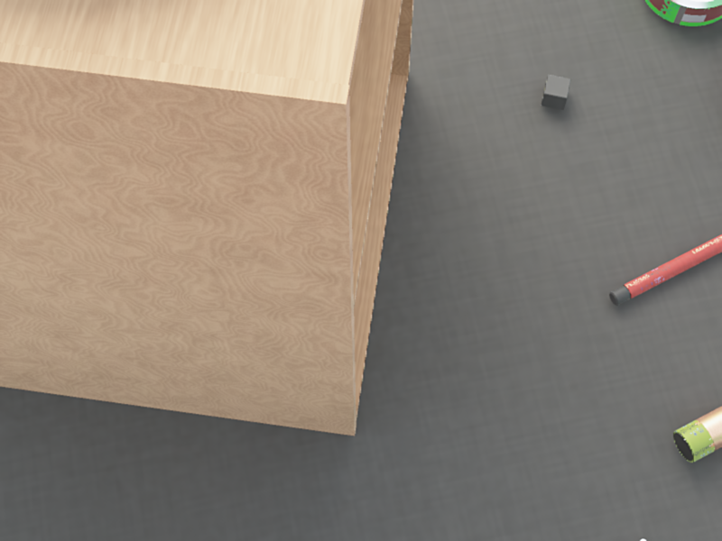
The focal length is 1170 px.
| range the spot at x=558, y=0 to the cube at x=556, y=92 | 110mm |
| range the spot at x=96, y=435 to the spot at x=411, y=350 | 249mm |
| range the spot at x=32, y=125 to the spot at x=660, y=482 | 565mm |
